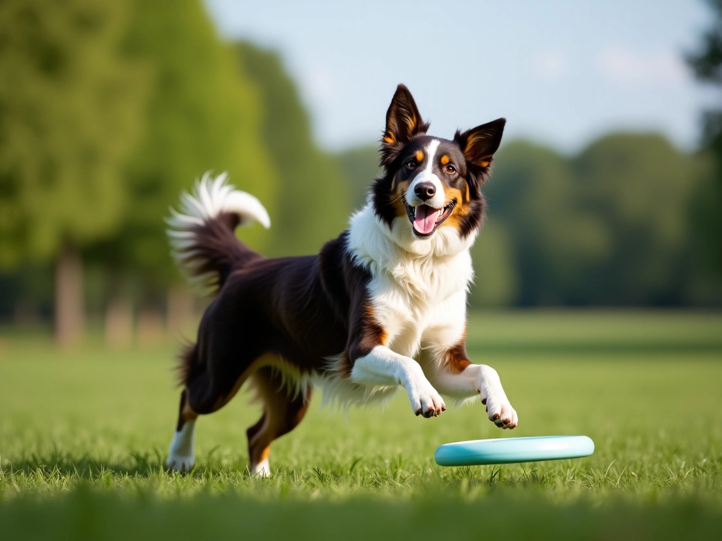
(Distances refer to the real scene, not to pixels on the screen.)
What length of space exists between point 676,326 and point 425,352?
143 feet

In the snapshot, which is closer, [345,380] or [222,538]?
[222,538]

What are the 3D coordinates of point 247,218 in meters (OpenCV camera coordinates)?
(-0.94, -0.43, 6.53)

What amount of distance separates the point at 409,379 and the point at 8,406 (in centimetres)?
862

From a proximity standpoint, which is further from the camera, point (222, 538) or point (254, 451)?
point (254, 451)

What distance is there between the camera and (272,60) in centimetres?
4085

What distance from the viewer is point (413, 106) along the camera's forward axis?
5053 millimetres

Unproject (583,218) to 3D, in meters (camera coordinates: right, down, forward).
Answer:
(19.92, -4.63, 71.37)

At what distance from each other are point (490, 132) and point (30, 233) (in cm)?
1839

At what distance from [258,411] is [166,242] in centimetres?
1634

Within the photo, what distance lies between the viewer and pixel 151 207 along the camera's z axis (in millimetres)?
27113

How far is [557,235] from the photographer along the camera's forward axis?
7142 centimetres

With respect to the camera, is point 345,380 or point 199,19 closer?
point 345,380

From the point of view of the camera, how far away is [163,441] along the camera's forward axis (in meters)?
7.31

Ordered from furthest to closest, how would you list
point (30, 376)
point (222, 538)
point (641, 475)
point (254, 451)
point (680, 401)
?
point (30, 376) > point (680, 401) > point (254, 451) > point (641, 475) > point (222, 538)

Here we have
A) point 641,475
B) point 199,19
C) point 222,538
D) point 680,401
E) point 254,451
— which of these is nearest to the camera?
point 222,538

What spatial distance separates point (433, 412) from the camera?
4.08 m

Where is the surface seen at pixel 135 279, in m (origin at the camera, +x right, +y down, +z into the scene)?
(-11.91, 0.50, 42.02)

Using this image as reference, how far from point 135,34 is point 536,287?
2102 inches

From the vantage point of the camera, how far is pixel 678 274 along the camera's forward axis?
65098 mm

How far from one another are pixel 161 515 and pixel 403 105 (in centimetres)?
296

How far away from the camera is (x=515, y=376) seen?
17.5 m

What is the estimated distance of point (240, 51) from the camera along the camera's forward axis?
40.4 m
